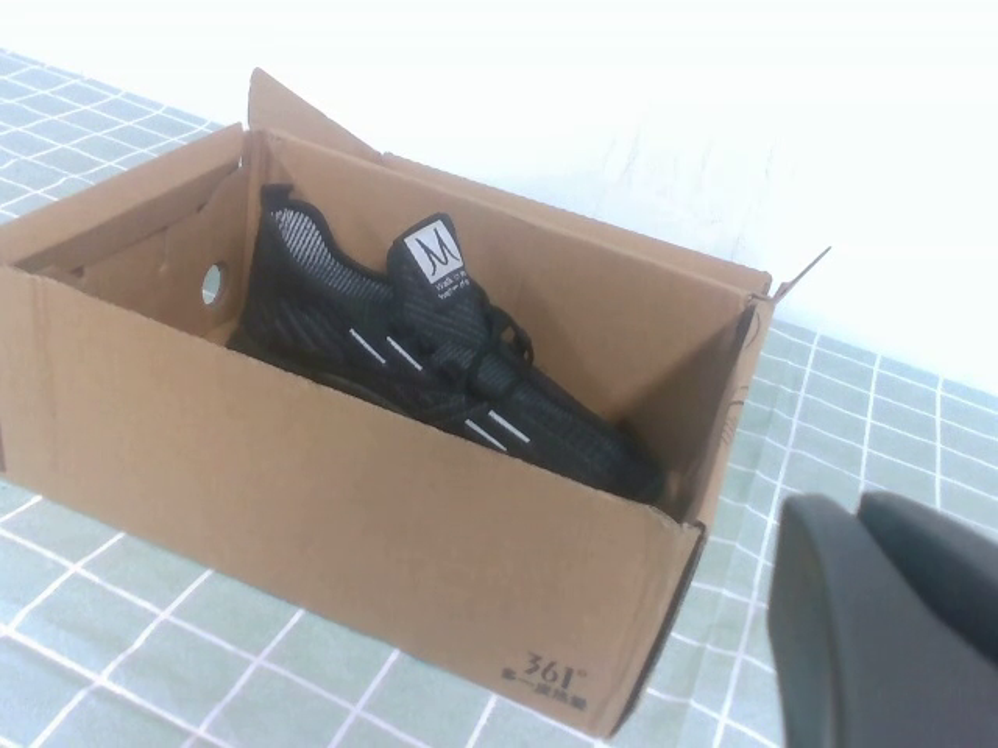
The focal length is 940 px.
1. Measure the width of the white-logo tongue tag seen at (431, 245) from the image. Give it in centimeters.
The white-logo tongue tag seen at (431, 245): about 2.5 cm.
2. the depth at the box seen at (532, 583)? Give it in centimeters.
It's roughly 36.8 cm from the lens.
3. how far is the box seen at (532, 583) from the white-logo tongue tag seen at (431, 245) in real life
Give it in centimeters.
roughly 21.1 cm
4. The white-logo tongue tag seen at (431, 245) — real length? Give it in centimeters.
Roughly 3.7 cm.
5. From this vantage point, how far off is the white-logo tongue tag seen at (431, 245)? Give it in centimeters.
50.4 cm or so.
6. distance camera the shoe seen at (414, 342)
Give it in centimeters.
Somewhere near 50.4 cm.
